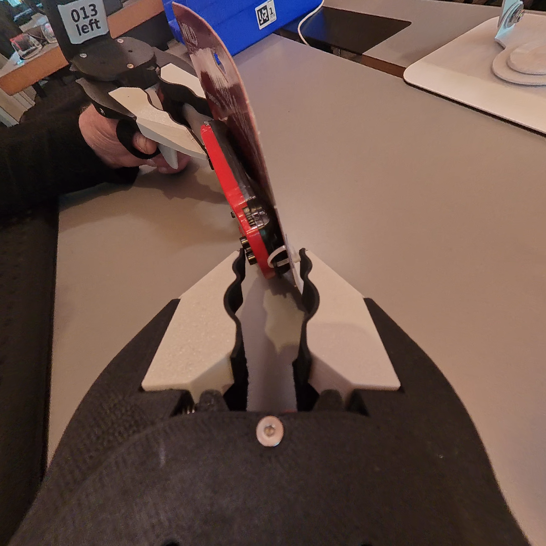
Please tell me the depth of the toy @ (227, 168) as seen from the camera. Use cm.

The depth is 15.0 cm.

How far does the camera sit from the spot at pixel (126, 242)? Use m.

Looks like 0.281 m.

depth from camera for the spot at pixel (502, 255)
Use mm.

Close to 164 mm.

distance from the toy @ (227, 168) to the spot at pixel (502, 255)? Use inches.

Around 8.0 in, point to point.

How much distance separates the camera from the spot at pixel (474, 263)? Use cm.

Approximately 16.7 cm.

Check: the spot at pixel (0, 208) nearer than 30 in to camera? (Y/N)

Y.

